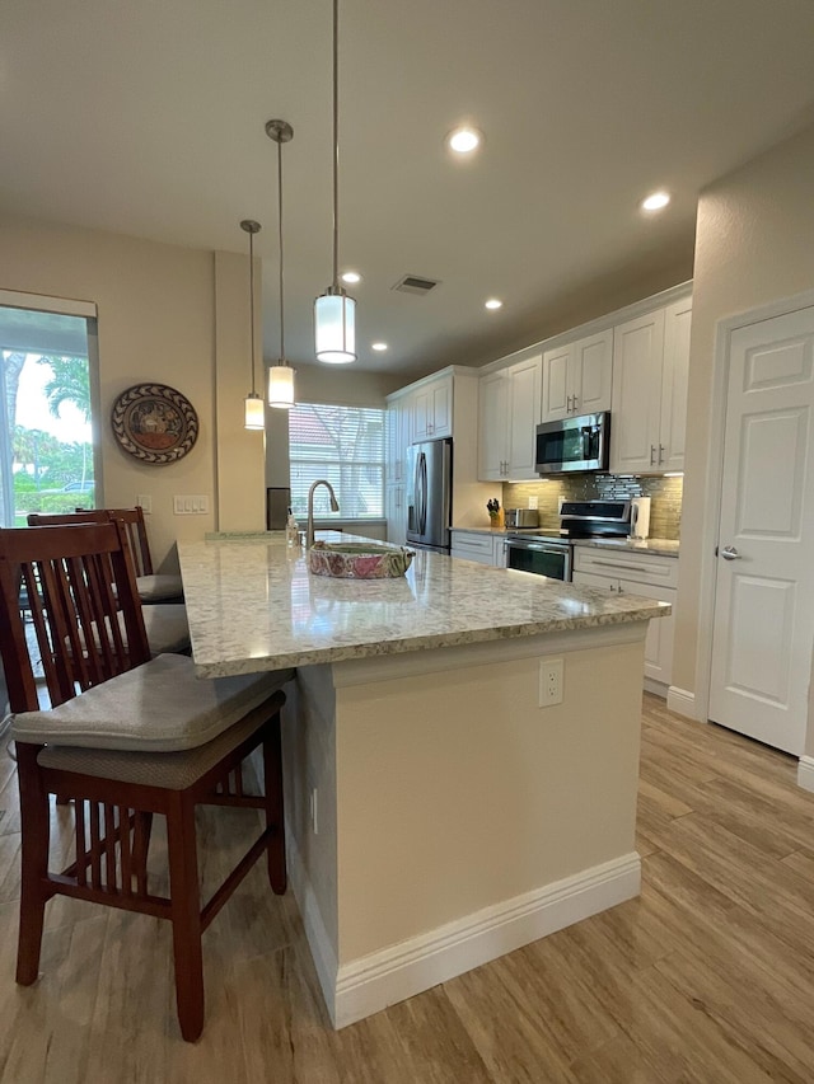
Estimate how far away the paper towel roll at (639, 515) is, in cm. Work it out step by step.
Edges: (641, 496), (639, 539)
Actual span: about 29.2 cm
Span in pixels = sqrt((641 - 639)^2 + (539 - 496)^2) = 43 px
Focal length: about 510 px
Depth = focal length * actual span / span in pixels = 510 * 29.2 / 43 = 346.3 cm
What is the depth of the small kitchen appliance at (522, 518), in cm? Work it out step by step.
Edges: (505, 518), (540, 518)
Actual span: about 31.8 cm
Span in pixels = 540 - 505 = 35 px
Depth = focal length * actual span / span in pixels = 510 * 31.8 / 35 = 463.4 cm
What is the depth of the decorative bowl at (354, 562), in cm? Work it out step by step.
Edges: (308, 559), (411, 561)
Actual span: about 36.2 cm
Span in pixels = sqrt((411 - 308)^2 + (561 - 559)^2) = 103 px
Depth = focal length * actual span / span in pixels = 510 * 36.2 / 103 = 179.2 cm
